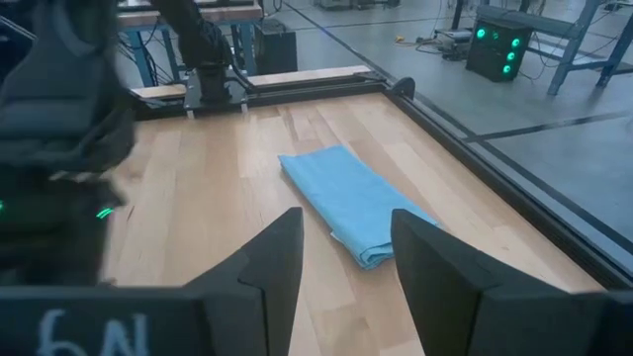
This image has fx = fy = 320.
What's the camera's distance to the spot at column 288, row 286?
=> 8.5 centimetres
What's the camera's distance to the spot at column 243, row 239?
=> 37.3 centimetres
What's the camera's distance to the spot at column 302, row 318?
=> 29.2 centimetres
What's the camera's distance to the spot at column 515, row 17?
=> 282.9 centimetres
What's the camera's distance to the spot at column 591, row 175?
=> 178.6 centimetres
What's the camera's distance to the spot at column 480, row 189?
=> 43.7 centimetres
